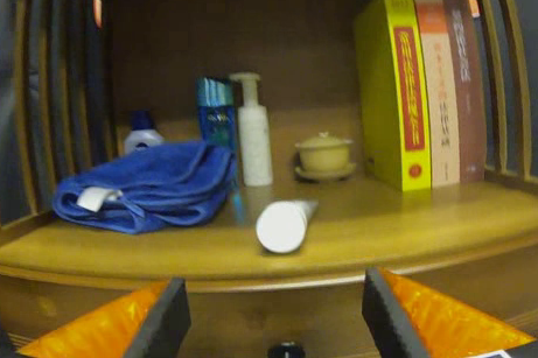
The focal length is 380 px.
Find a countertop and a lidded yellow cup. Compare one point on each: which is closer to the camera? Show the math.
Countertop: pixel (426, 226), depth ~ 30.5 cm
Lidded yellow cup: pixel (323, 154), depth ~ 53.0 cm
Compare the depths: 30.5 < 53.0
Closer to the camera: countertop
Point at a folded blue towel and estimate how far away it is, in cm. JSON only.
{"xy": [146, 185], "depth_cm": 36.5}
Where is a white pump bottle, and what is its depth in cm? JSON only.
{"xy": [252, 130], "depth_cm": 55.8}
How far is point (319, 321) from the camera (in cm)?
24.5
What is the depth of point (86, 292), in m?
0.24
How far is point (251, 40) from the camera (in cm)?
60.6
